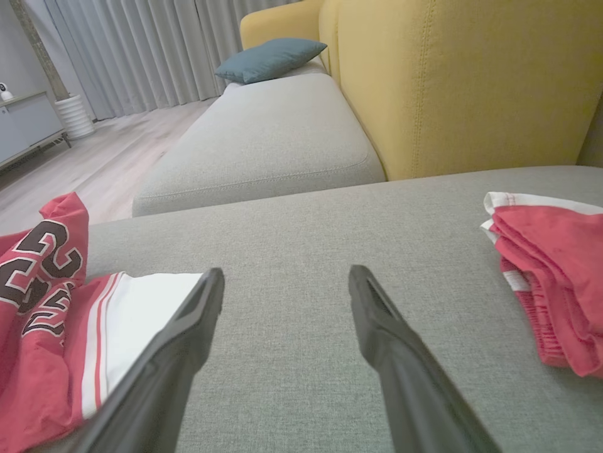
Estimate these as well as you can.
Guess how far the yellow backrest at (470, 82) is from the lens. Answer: 48 cm
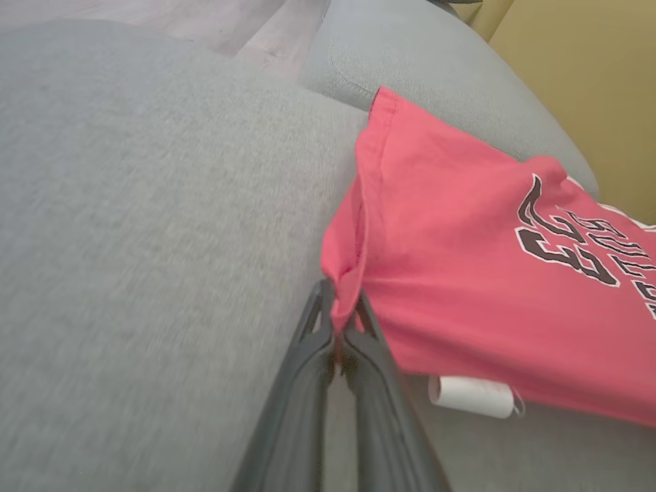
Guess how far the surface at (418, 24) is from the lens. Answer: 78 cm
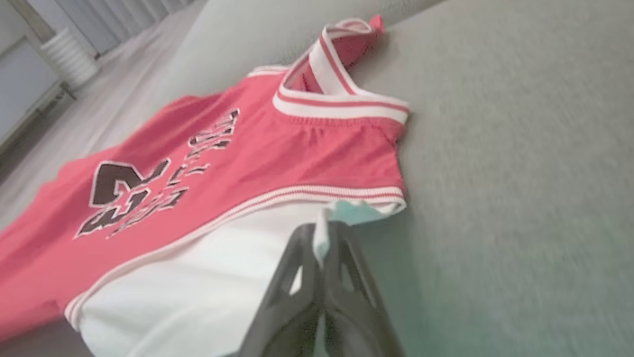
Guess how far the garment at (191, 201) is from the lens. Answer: 25 cm
